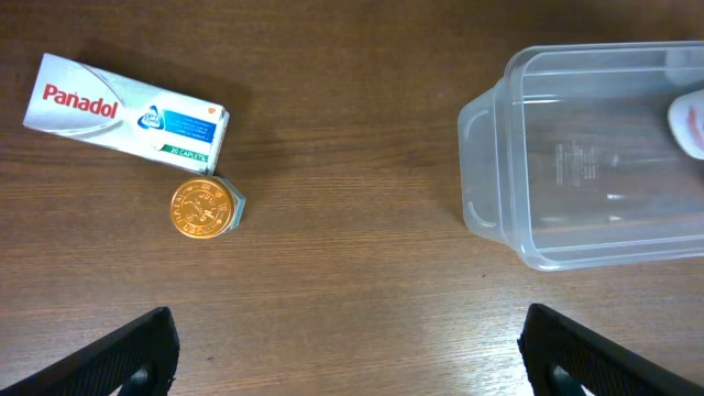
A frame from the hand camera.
Operator: Which way and how far, horizontally and vertically, to line the fingers up with the white Panadol box at (96, 108)?
Robot: Translate 17 cm to the left and 2 cm up.
Operator: What lateral correction lines the TCP up with the small gold-lidded jar at (206, 199)?
Robot: Roughly 9 cm to the left for the small gold-lidded jar at (206, 199).
Operator: How far in front of the tool tip does the white Panadol box at (96, 108) sit along the gripper's axis, ignoring sideways offset?
Robot: 17 cm forward.
Operator: How much farther forward along the gripper's pointing direction is the small gold-lidded jar at (206, 199) than the fingertips?
Robot: It's 13 cm.
